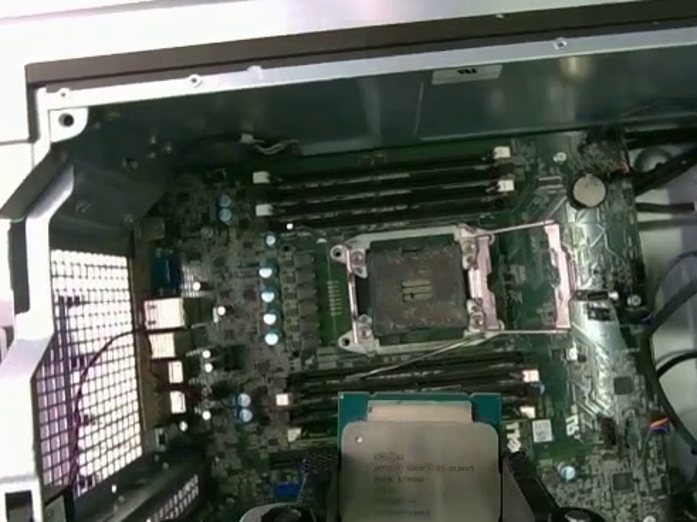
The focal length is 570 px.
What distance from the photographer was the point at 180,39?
15.43 inches

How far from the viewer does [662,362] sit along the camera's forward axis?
349mm

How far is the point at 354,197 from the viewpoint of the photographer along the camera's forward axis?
35.5 cm

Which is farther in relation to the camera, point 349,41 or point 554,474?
point 554,474

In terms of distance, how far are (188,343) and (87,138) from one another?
0.152 meters

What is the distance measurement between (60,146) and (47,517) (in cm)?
13.9

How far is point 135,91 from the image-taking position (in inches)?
8.45

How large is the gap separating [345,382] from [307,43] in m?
0.211

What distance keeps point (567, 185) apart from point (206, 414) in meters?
0.264

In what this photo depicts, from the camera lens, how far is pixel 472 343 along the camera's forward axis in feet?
1.133

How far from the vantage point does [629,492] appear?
1.098 feet

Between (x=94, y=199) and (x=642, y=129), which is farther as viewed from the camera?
(x=642, y=129)

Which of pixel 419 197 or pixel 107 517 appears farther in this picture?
pixel 419 197

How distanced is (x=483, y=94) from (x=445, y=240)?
104 mm

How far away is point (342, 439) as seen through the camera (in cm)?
15.3

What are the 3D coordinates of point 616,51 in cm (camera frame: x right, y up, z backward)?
(10.0, 7.8, -20.2)

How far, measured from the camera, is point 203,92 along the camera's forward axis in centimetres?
21.4

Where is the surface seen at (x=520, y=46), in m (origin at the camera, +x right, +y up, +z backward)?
(0.064, 0.080, -0.203)

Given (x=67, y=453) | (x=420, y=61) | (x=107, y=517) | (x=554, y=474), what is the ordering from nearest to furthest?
(x=420, y=61), (x=67, y=453), (x=107, y=517), (x=554, y=474)

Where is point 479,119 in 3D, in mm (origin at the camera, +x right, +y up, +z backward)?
(75, 81, -316)

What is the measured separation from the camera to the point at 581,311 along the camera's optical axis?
0.342m

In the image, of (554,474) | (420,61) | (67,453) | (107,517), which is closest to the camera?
(420,61)

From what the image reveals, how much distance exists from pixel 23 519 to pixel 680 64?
31.9 centimetres
